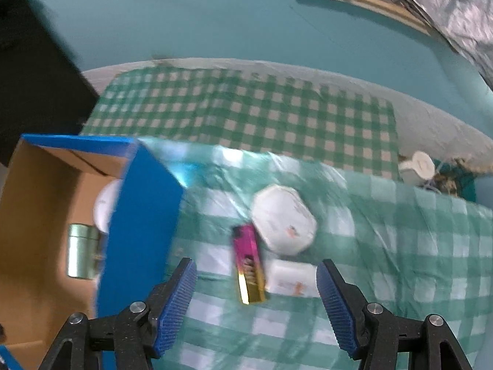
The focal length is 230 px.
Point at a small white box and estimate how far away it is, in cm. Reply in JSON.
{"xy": [293, 279], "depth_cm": 19.0}
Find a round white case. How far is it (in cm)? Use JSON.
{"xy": [284, 220], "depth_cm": 21.5}
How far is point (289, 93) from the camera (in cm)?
67.1
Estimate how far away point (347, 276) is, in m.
0.217
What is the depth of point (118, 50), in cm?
64.2
